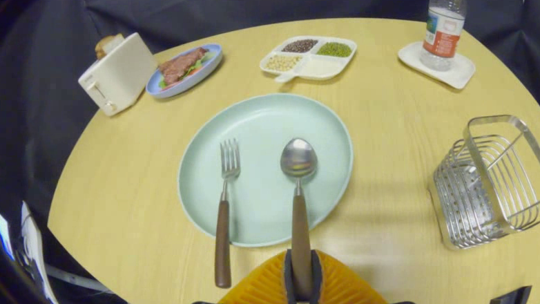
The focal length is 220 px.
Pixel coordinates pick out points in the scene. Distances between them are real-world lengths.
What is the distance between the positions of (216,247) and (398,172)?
198 mm

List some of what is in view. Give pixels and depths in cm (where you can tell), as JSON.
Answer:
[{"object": "divided tray", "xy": [310, 57], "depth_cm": 36.3}, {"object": "wire cutlery holder", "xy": [494, 182]}, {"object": "fork", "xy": [224, 212], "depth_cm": 19.9}, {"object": "spoon", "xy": [298, 191]}, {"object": "white coaster", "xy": [462, 76], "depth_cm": 25.2}, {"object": "water bottle", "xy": [444, 22]}]

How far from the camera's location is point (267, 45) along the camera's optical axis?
1.553 feet

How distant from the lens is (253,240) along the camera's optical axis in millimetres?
191

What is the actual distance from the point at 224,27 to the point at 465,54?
782mm

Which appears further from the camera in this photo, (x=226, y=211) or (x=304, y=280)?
(x=226, y=211)

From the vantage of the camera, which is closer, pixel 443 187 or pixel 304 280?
pixel 304 280

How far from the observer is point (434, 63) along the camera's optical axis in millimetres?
274

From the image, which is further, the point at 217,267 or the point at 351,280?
the point at 217,267

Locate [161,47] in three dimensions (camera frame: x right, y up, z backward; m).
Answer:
(-0.507, 0.518, -0.789)

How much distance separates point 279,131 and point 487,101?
341 mm

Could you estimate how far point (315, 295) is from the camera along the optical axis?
0.079 metres

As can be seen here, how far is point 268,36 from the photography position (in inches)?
20.10

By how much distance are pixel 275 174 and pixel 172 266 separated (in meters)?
0.177

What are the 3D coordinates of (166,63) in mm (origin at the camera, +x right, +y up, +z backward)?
(-275, 254, -480)

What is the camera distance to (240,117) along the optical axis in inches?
11.98

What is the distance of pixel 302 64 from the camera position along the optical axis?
0.351 meters

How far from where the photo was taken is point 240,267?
0.189 m
